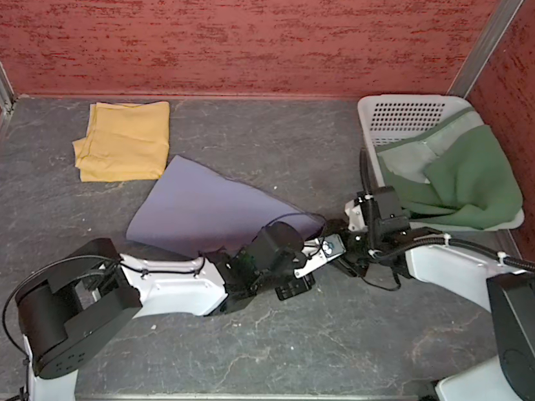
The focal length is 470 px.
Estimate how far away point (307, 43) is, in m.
1.142
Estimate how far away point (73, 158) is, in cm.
109.5
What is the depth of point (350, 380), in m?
0.812
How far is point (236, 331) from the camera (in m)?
0.859
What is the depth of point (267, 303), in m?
0.896
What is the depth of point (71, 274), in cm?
49.9
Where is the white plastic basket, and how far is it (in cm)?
(382, 119), 114.4 cm
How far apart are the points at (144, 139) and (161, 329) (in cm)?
45.2
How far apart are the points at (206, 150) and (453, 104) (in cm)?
60.1
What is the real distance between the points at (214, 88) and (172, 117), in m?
0.155
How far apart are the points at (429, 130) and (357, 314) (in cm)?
52.5
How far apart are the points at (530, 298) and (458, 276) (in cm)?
11.1
